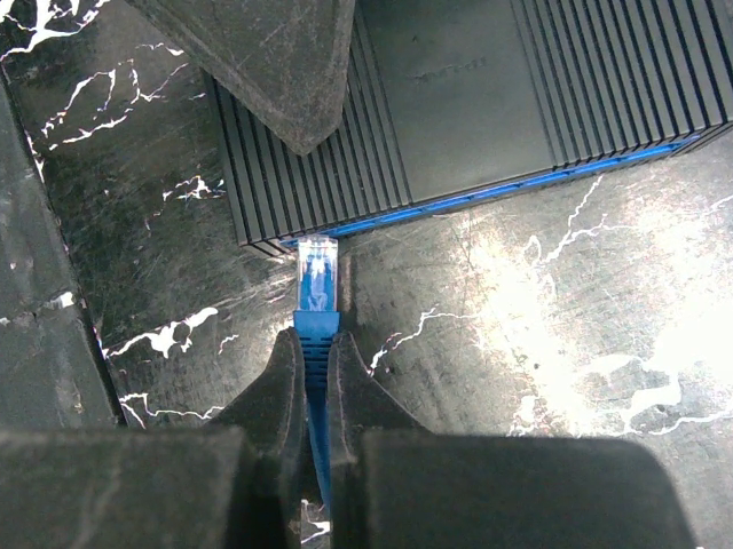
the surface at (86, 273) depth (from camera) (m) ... 0.17
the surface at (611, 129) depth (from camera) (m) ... 0.14
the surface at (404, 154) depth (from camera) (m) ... 0.14
